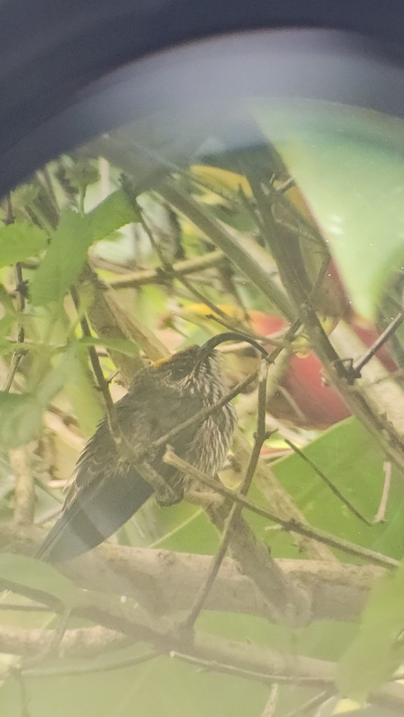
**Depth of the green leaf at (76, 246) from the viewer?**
roughly 9.8 inches

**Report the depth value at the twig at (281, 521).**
roughly 11.3 inches

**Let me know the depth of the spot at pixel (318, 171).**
roughly 11.3 inches

